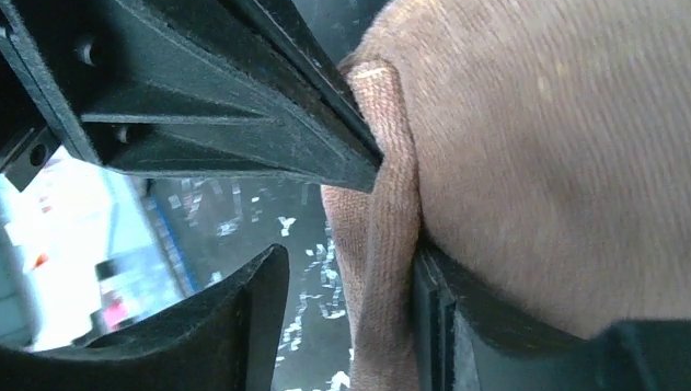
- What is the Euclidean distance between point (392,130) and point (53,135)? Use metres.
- ~0.089 m
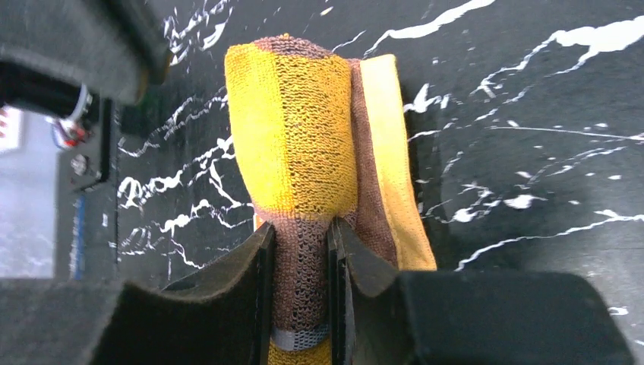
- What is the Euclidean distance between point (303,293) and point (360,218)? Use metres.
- ~0.043 m
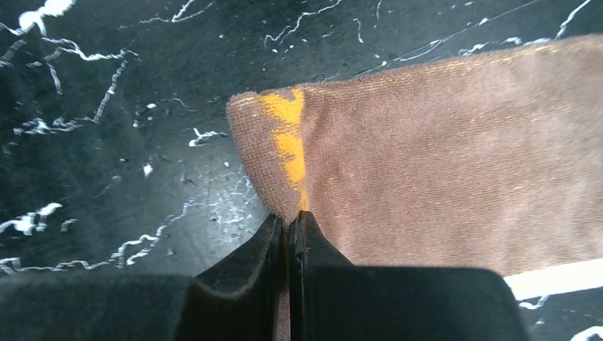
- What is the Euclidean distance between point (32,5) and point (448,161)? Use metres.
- ~0.233 m
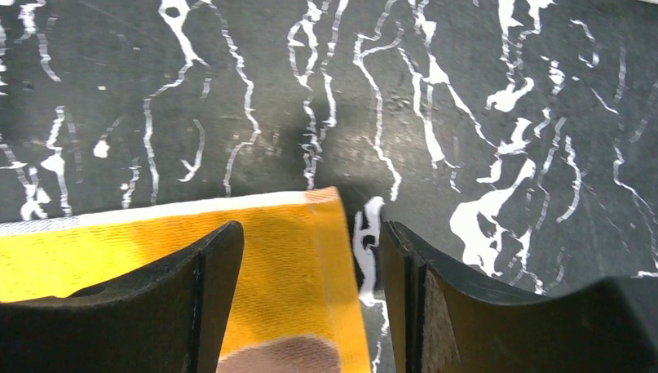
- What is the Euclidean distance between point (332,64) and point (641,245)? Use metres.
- ~0.175 m
